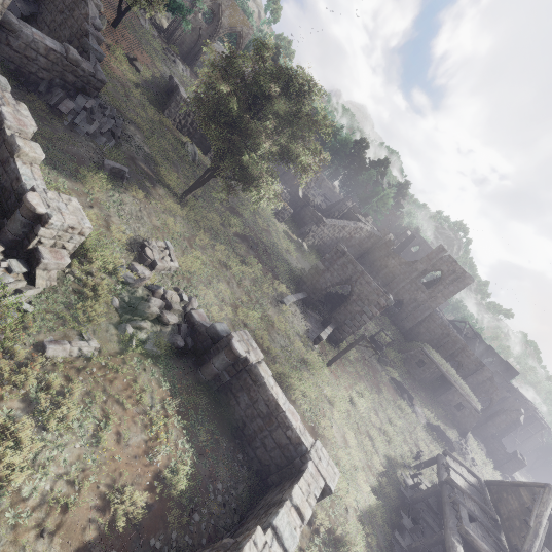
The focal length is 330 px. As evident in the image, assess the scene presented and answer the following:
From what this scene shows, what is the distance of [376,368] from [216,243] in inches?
792

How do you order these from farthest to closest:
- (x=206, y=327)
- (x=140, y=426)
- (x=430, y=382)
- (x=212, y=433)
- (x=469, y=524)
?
(x=430, y=382) > (x=469, y=524) > (x=206, y=327) > (x=212, y=433) > (x=140, y=426)

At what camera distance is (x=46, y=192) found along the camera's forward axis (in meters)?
8.93

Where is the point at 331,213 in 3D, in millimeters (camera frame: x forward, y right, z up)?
(50701, 8444, 9607)

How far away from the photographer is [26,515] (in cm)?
596

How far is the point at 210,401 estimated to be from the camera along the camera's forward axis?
11.7 m

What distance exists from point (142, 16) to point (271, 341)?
137 feet

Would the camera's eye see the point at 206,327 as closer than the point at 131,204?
Yes

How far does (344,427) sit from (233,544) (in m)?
12.6

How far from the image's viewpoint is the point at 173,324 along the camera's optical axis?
471 inches

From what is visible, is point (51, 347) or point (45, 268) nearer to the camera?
point (51, 347)

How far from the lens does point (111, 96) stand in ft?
67.9

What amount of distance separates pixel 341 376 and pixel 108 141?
2074 cm

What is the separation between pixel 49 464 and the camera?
6759 millimetres

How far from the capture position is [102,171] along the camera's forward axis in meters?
13.9

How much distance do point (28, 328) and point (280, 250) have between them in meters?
21.7

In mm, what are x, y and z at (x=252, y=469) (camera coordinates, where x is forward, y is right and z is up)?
(10881, -795, -6419)

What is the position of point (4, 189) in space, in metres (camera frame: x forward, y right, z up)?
(9.58, -8.12, 2.58)

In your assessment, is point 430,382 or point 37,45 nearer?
point 37,45

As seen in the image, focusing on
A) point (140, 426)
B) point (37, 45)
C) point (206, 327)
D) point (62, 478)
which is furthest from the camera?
point (37, 45)

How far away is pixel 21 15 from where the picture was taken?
17374mm

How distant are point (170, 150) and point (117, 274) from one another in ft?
47.6

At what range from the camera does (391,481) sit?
19355 mm
